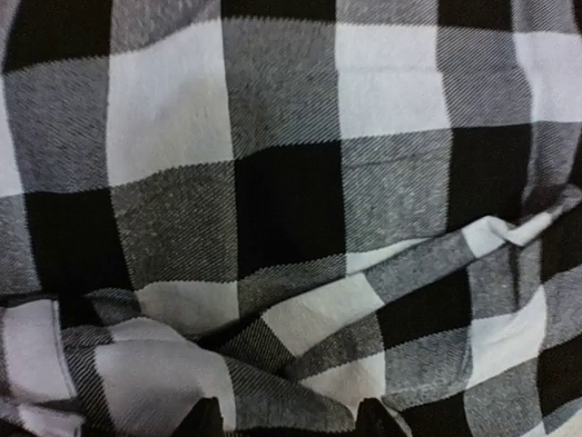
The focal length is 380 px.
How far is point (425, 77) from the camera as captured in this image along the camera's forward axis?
0.118m

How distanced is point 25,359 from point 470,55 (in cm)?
17.8

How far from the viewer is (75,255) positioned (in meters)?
0.110

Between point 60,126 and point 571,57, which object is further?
point 571,57

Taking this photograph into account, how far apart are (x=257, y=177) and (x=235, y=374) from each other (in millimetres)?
59

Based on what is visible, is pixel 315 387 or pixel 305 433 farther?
pixel 315 387

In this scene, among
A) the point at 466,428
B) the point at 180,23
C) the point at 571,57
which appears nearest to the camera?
the point at 180,23

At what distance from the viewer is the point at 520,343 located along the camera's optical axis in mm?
129

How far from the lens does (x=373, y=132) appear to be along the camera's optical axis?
0.390 feet

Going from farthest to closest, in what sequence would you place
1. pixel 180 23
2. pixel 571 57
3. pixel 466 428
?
1. pixel 466 428
2. pixel 571 57
3. pixel 180 23

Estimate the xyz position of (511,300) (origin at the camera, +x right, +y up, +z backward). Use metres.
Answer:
(0.085, -0.031, -0.126)

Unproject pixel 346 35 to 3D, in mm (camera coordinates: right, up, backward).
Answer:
(18, 59, -112)

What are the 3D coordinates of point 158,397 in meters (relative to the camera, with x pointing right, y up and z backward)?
(-0.036, -0.049, -0.092)

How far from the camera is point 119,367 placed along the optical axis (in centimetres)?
9.1

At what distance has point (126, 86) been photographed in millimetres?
98

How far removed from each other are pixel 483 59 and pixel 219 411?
5.79 inches

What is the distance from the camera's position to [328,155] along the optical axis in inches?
4.67

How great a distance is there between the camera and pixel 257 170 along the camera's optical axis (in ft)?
0.365

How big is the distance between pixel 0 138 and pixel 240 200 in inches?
3.37

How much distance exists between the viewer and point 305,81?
0.111m

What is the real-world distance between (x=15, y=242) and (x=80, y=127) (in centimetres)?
5.0

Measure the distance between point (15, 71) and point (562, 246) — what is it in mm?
204
